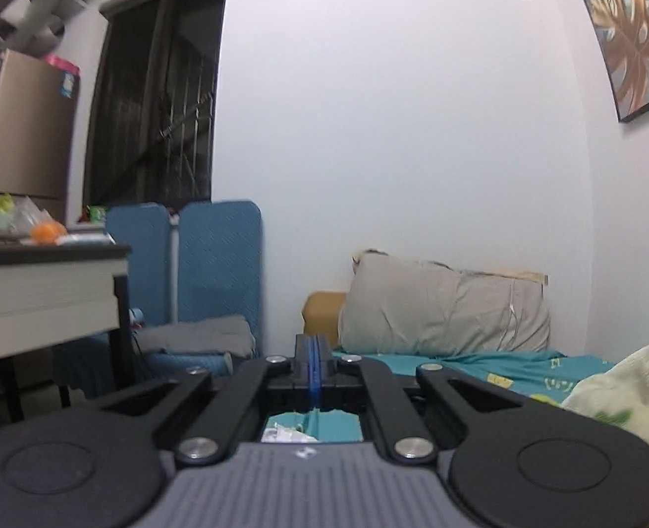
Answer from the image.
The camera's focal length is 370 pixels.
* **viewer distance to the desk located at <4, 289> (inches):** 18.0
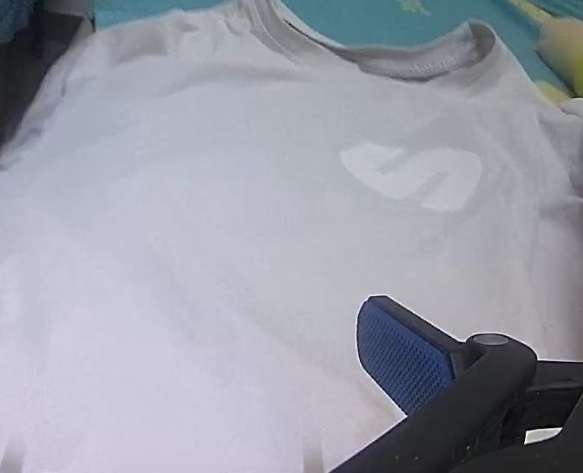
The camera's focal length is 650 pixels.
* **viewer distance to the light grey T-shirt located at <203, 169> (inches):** 14.4
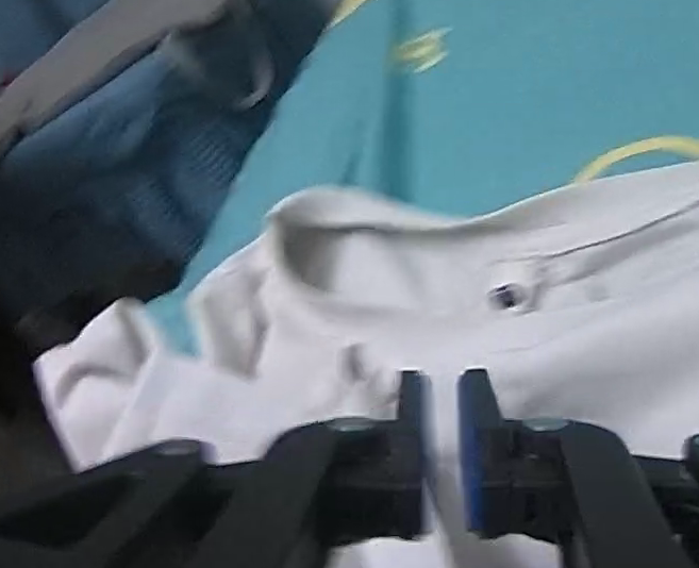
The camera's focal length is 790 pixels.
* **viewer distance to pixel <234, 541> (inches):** 2.9
